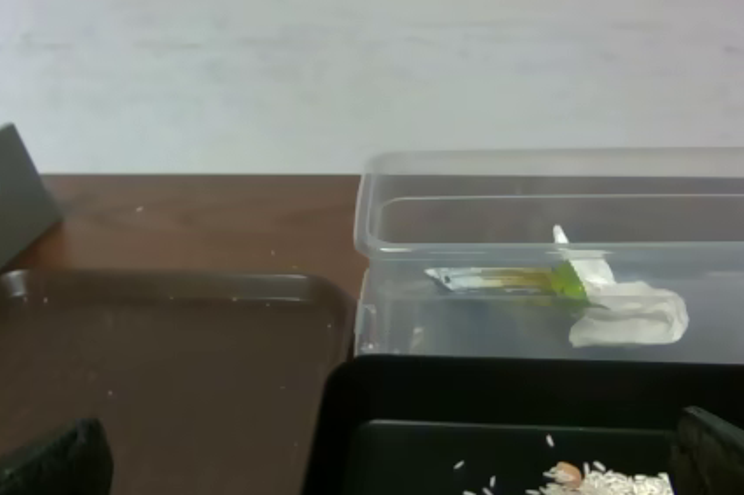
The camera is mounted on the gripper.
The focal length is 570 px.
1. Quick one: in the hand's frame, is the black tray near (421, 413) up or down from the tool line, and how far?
5.5 inches down.
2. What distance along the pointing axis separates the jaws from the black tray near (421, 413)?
7.1 inches forward.
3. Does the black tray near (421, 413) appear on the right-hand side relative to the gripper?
Yep.
